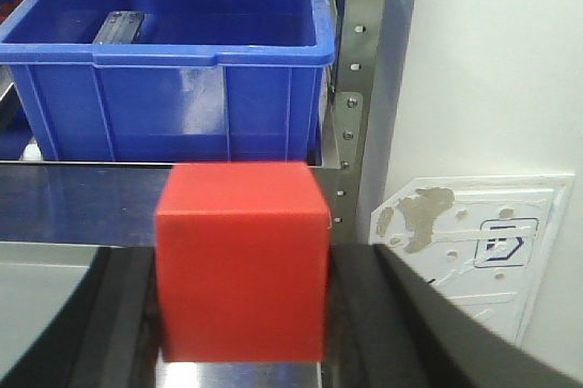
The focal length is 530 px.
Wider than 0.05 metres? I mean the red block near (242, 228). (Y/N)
N
